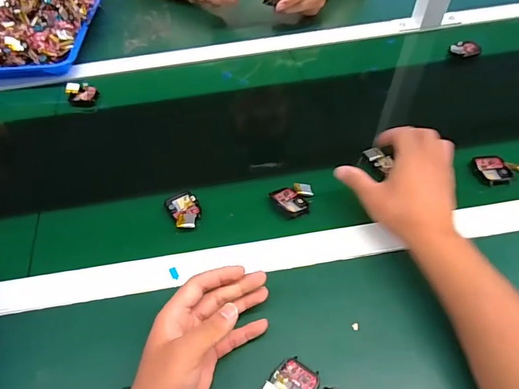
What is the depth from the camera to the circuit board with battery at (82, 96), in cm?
64.7
